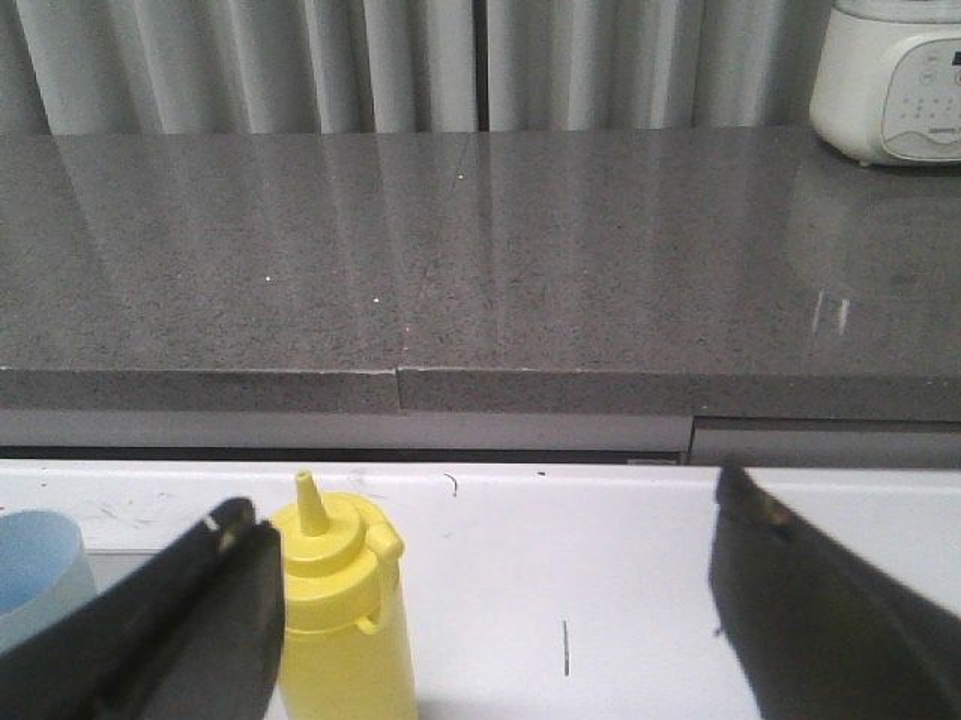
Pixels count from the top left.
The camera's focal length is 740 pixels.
Q: After giving the photo a quarter turn to the left, is the gripper above or below the bottle at 346,660?
A: Above
Q: If the bottle at 346,660 slid a bit rightward in the camera's view, would the room between it and the gripper become smaller or larger?
A: Smaller
